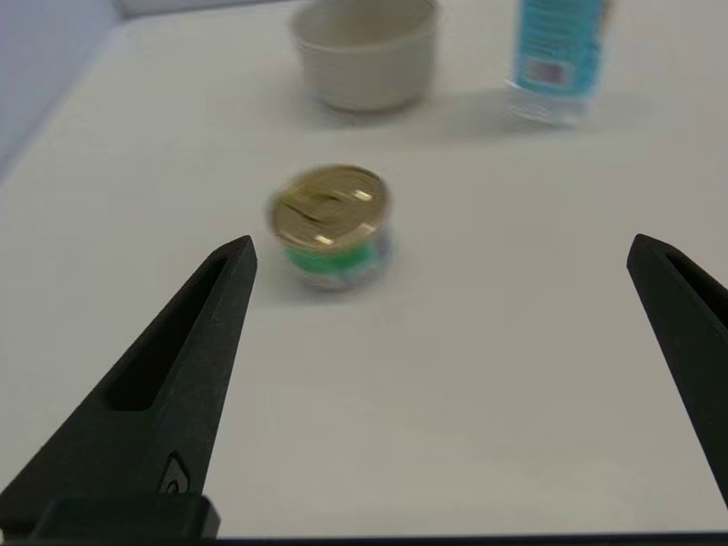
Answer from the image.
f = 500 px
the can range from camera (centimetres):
27.0
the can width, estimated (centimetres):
6.5
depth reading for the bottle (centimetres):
32.9
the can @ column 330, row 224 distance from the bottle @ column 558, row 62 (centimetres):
19.0
